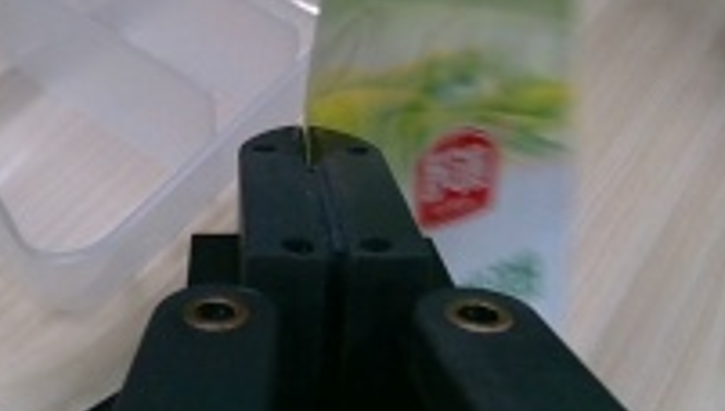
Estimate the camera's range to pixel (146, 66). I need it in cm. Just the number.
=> 28.8
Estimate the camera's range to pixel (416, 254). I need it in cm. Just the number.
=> 8.4
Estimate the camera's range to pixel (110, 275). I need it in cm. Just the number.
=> 27.3
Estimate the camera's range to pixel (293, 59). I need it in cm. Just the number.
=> 32.9
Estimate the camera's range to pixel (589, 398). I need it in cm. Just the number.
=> 6.8
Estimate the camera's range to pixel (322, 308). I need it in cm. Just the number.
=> 8.5
